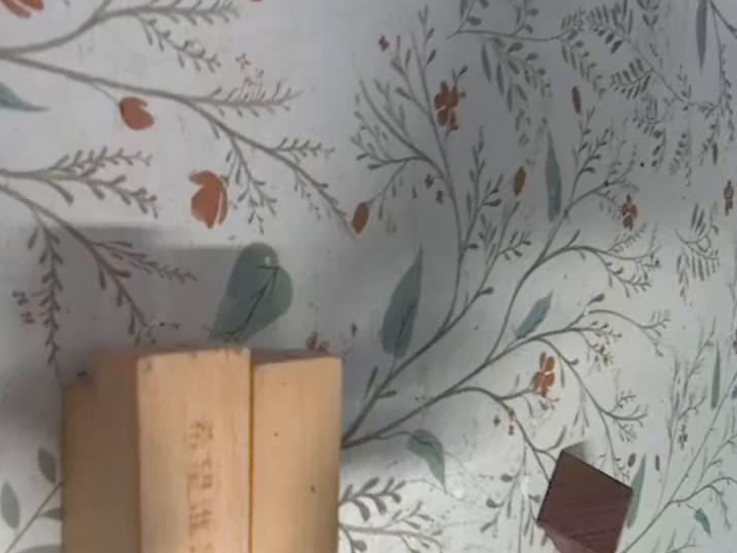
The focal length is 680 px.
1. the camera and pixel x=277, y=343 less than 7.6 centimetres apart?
no
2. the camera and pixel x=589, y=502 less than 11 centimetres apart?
no
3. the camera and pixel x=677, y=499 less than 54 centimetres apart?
yes
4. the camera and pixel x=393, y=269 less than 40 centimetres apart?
yes
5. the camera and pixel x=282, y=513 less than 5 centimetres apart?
no
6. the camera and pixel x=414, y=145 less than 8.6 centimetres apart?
no
